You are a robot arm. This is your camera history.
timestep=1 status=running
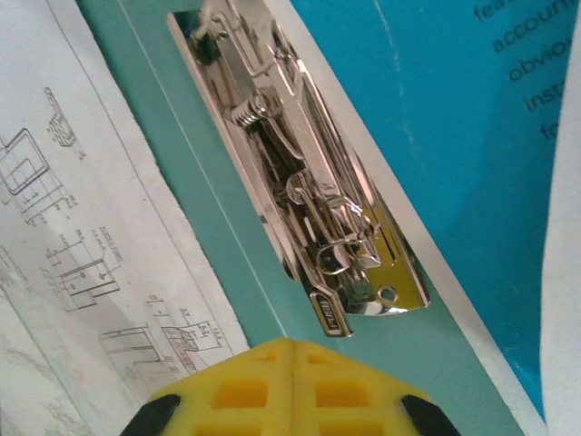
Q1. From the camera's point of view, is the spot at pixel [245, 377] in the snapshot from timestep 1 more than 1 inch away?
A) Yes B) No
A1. A)

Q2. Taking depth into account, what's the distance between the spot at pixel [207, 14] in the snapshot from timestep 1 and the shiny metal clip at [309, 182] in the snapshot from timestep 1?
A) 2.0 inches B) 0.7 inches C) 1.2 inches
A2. A)

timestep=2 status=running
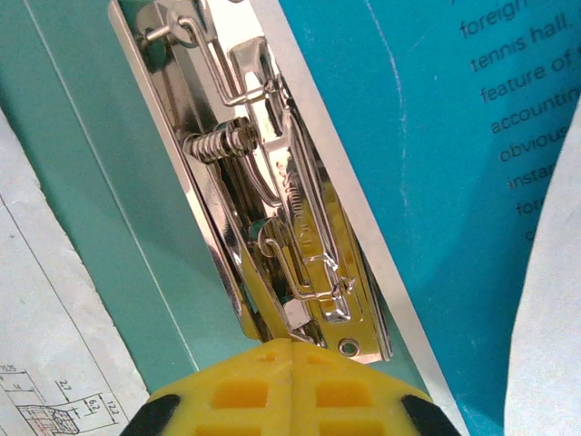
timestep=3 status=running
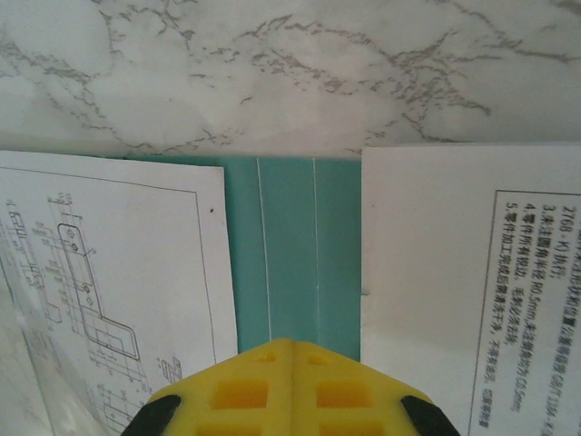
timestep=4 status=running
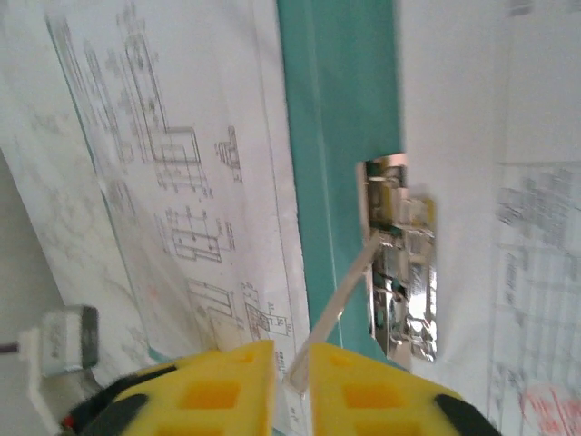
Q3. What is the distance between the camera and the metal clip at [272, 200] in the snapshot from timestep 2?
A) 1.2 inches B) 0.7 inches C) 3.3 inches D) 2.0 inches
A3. C)

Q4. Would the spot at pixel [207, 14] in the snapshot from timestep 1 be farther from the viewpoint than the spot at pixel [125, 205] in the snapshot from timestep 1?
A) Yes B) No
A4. B)

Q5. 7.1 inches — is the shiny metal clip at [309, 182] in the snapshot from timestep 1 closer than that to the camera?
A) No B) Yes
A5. B)

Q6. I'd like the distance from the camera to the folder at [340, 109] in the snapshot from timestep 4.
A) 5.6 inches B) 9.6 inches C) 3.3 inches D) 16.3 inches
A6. A)

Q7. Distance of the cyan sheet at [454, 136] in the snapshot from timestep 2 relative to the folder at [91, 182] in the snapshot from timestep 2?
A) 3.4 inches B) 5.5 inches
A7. A)

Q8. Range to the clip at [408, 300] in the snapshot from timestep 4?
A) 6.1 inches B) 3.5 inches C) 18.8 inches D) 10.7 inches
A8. A)

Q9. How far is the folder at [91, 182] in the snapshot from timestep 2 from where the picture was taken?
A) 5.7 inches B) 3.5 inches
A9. B)

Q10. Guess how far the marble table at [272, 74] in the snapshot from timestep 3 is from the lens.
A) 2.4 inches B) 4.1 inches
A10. B)

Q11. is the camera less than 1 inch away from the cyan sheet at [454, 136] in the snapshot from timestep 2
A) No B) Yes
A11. A)

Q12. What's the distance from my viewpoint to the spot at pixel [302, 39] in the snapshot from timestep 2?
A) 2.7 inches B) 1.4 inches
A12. A)

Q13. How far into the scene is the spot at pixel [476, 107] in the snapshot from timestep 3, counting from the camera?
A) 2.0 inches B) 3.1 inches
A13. B)

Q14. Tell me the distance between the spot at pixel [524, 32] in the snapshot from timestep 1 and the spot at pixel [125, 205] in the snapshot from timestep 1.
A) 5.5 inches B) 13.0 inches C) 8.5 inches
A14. A)

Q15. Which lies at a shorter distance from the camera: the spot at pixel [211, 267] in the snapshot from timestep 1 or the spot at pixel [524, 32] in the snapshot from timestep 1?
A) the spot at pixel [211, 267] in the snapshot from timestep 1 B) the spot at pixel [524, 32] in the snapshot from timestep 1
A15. B)

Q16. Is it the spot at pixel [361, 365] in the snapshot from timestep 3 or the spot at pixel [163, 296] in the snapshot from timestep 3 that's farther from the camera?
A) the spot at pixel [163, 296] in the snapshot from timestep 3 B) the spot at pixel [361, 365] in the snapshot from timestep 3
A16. A)

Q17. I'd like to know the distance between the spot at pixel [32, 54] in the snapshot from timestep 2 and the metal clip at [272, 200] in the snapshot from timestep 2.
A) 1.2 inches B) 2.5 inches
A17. B)

